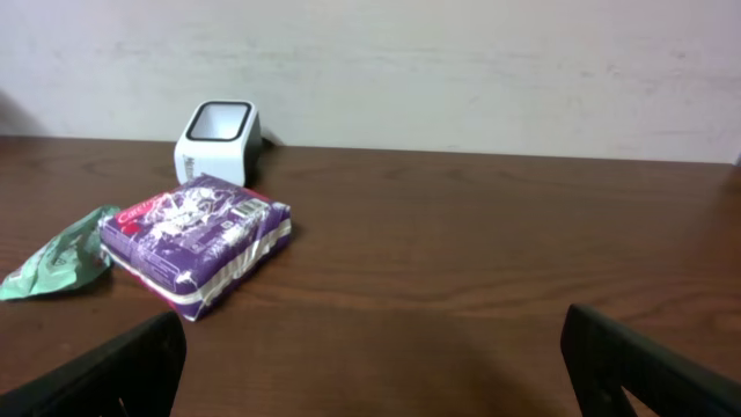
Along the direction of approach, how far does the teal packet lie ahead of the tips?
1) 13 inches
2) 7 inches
2
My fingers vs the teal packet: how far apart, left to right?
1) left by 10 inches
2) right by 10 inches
1
